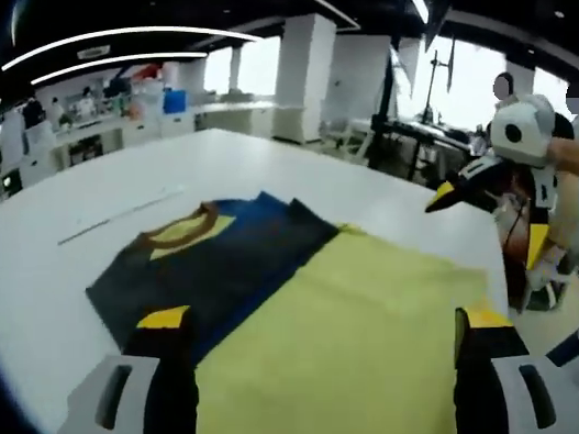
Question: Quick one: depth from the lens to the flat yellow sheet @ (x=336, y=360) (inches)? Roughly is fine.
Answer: 6in

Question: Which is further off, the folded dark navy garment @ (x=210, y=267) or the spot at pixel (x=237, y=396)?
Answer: The folded dark navy garment @ (x=210, y=267)

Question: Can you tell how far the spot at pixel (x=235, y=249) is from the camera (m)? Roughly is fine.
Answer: 0.28m

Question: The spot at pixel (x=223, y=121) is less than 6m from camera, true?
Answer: Yep

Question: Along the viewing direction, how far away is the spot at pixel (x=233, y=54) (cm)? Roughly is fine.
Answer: 495cm

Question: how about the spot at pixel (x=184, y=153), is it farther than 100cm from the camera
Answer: Nope

